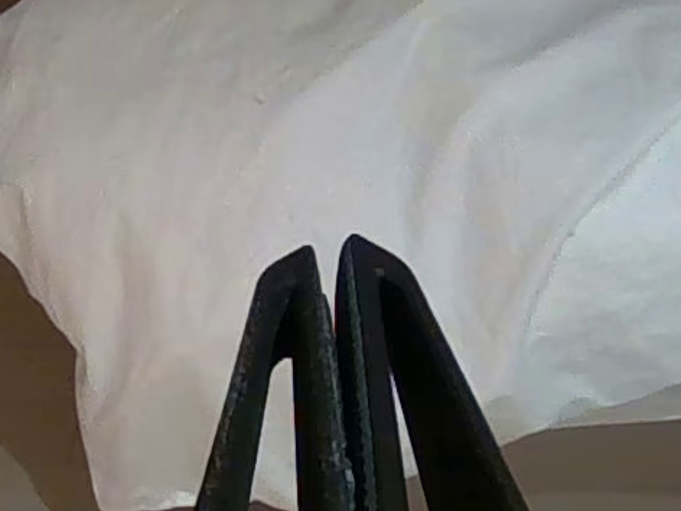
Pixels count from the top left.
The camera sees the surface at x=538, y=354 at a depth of 25.3 inches.
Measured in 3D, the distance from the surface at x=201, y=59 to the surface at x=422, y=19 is 6.1 inches.
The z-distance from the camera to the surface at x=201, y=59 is 26.1 inches.
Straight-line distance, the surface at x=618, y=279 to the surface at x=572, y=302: 1.2 inches.
